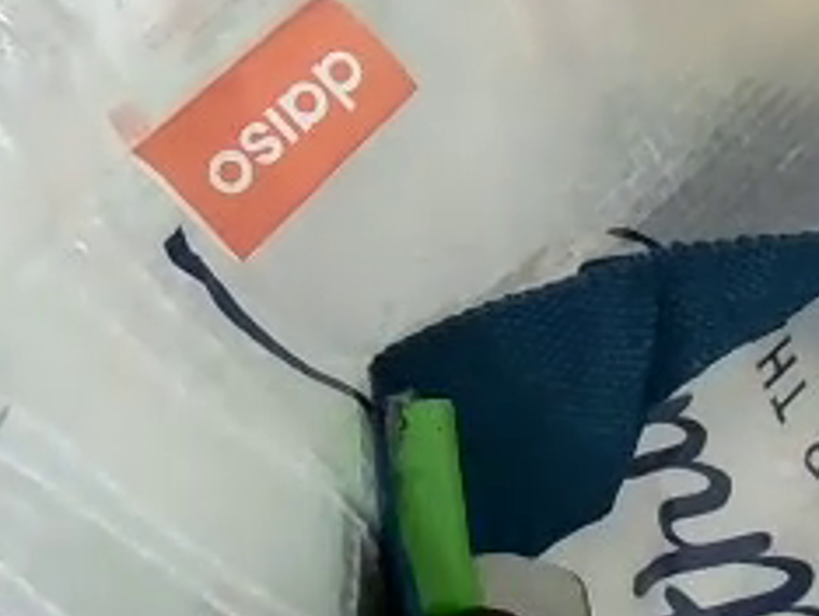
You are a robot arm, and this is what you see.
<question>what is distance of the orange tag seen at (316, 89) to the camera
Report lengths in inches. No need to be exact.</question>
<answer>5</answer>
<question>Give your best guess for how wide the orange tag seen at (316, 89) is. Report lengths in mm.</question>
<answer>14</answer>
